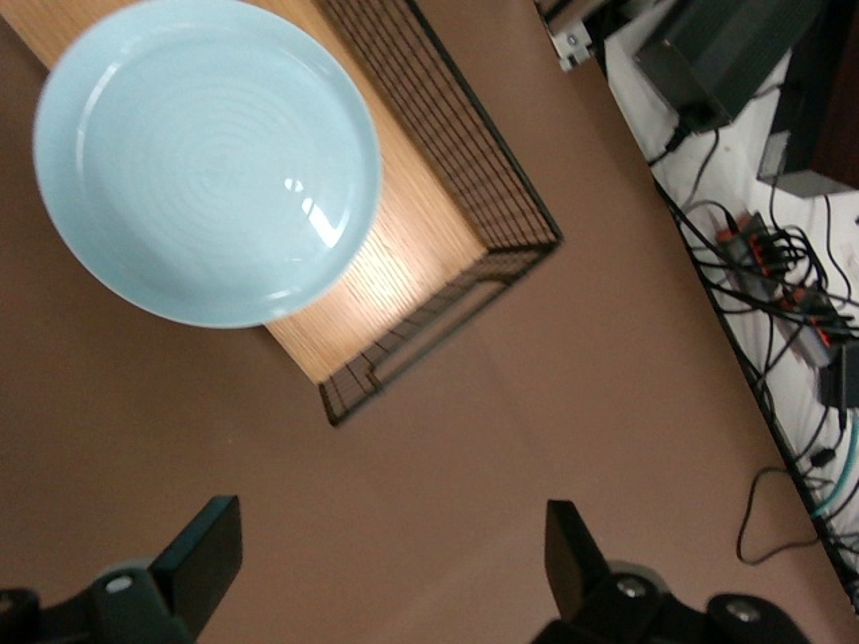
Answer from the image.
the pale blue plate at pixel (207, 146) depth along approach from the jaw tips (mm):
160
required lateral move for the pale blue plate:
left
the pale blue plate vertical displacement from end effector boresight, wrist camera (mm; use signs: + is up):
+147
